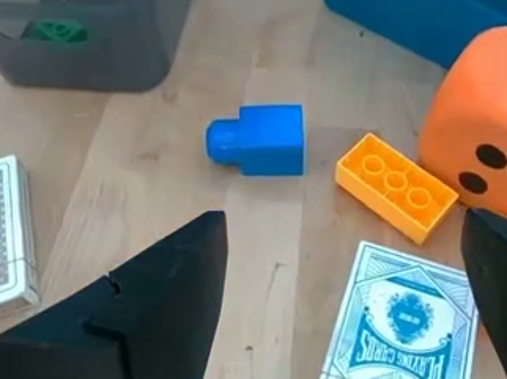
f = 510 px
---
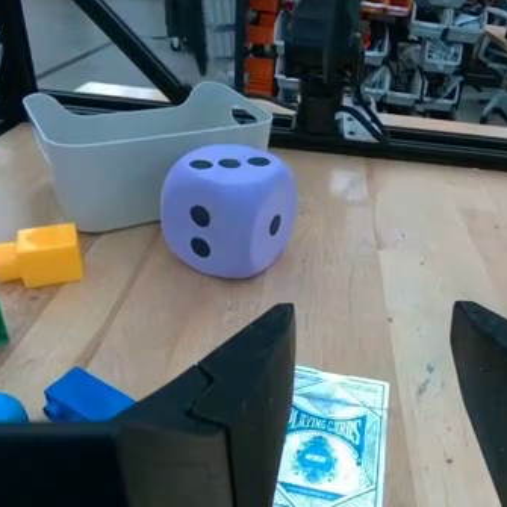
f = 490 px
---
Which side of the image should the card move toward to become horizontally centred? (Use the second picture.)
left
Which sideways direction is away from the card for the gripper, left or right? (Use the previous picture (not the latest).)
left
